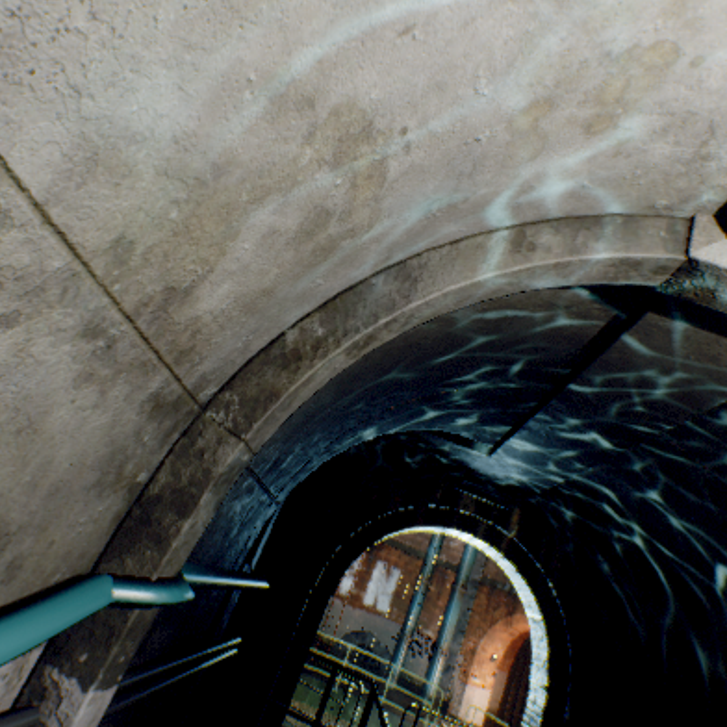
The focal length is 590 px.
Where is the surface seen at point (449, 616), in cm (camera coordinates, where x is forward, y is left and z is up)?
(2170, -301, -889)

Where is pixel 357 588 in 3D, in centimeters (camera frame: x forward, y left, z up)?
(2276, 29, -836)

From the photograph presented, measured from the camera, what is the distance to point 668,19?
1694 mm

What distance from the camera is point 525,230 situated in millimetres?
2608

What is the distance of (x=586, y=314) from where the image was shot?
3.63 meters

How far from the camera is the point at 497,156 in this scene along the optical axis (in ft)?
6.95

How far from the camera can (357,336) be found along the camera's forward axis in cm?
241

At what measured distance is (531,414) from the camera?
5389 mm

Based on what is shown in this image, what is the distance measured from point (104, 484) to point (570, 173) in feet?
6.72

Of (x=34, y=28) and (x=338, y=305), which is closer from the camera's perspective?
(x=34, y=28)

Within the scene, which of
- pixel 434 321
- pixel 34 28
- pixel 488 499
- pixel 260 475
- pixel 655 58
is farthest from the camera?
pixel 488 499

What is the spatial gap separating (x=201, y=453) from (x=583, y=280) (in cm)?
187

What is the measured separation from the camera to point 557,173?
2321 millimetres

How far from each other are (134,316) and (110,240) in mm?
295

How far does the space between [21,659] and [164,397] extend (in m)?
0.91

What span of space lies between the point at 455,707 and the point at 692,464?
1916 cm

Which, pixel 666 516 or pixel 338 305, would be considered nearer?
pixel 338 305

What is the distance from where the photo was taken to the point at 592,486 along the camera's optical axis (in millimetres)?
6616

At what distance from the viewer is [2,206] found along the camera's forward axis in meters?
0.98

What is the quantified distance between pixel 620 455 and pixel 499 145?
4311mm

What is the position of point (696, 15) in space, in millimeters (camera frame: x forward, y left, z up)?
(1697, -966, 1015)

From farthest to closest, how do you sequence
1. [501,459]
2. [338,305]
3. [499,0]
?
[501,459], [338,305], [499,0]

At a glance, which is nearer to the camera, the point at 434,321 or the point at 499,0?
the point at 499,0
